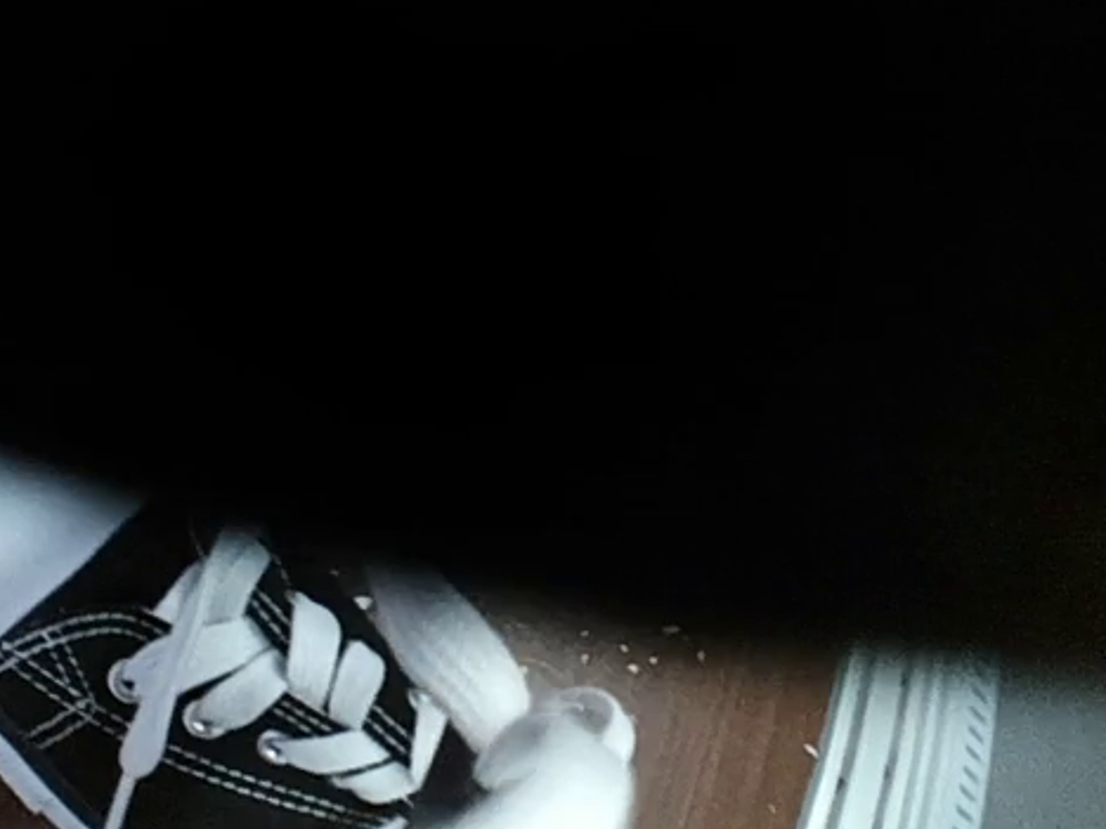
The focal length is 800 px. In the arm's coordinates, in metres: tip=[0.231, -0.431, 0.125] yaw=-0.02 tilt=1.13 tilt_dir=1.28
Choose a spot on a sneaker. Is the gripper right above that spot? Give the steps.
Sneaker: at (183, 693)
Going straight down, the gripper lands at: (338, 769)
Error right in the image ≈ -0.032 m
Error up in the image ≈ 0.011 m
Image right, in the arm's axes = (cos(yaw), sin(yaw)) = (cos(-0.02), sin(-0.02)) = (1.000, -0.020)
Image up, in the arm's axes = (-sin(yaw), cos(yaw)) = (0.020, 1.000)
Move = error right · image right + error up · image up = -0.032 · (1.000, -0.020) + 0.011 · (0.020, 1.000) = (-0.032, 0.012) m
New position = tip + move = (0.231, -0.431) + (-0.032, 0.012) = (0.199, -0.419) m
Distance to move = √((-0.032)² + 0.012²) = 0.034 m
Lined up (within 0.02 m)? 0.034 ≥ 0.02, so no
